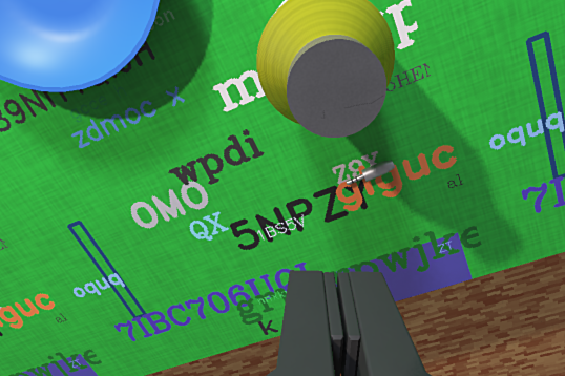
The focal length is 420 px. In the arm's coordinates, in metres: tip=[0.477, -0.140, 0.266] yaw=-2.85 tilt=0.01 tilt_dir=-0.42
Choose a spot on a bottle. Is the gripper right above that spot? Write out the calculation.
Bottle: at (330, 66)
Going straight down, the gripper lands at: (306, 80)
Offset right in the picture ≈ 0.001 m
Offset up in the picture ≈ 0.038 m
Picture right, in the arm's axes = (cos(yaw), sin(yaw)) = (cos(-2.85), sin(-2.85)) = (-0.958, -0.287)
Picture up, in the arm's axes = (-sin(yaw), cos(yaw)) = (0.287, -0.958)
Move = offset right × picture right + offset up × picture up = 0.001 × (-0.958, -0.287) + 0.038 × (0.287, -0.958) = (0.010, -0.037) m
Goal = tip + move = (0.477, -0.140) + (0.010, -0.037) = (0.487, -0.177) m
Distance to move = √(0.010² + (-0.037)²) = 0.038 m
Lined up (within 0.02 m)? 0.038 ≥ 0.02, so no
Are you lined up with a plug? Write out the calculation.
Plug: at (373, 171)
Going straight down, the gripper lands at: (306, 80)
Offset right in the picture ≈ 0.050 m
Offset up in the picture ≈ -0.065 m
Picture right, in the arm's axes = (cos(yaw), sin(yaw)) = (cos(-2.85), sin(-2.85)) = (-0.958, -0.287)
Picture up, in the arm's axes = (-sin(yaw), cos(yaw)) = (0.287, -0.958)
Move = offset right × picture right + offset up × picture up = 0.050 × (-0.958, -0.287) + (-0.065) × (0.287, -0.958) = (-0.067, 0.048) m
Goal = tip + move = (0.477, -0.140) + (-0.067, 0.048) = (0.410, -0.092) m
Distance to move = √((-0.067)² + 0.048²) = 0.082 m
Lined up (within 0.02 m)? 0.082 ≥ 0.02, so no
